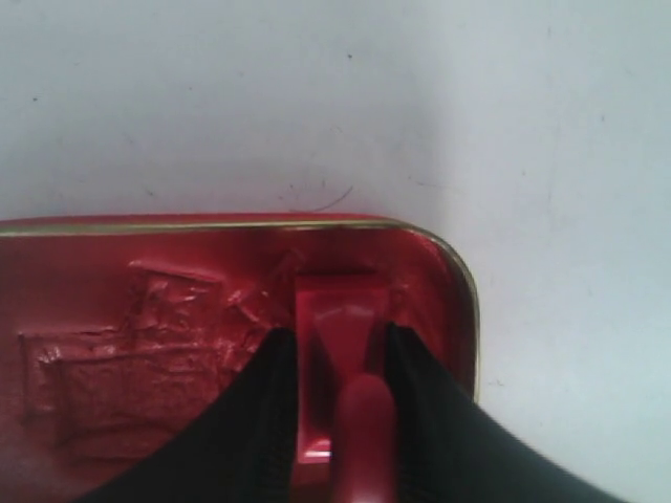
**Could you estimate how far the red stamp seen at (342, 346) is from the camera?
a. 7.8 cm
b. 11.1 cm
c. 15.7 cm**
b. 11.1 cm

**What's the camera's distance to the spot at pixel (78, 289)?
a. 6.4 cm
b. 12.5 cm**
b. 12.5 cm

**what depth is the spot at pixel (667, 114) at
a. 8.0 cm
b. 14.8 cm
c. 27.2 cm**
b. 14.8 cm

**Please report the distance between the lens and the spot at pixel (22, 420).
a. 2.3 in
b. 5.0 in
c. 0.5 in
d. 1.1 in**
b. 5.0 in

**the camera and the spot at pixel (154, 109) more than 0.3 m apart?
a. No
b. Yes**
a. No

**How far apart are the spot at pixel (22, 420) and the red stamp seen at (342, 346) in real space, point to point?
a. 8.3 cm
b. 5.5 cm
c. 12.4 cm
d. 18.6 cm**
a. 8.3 cm

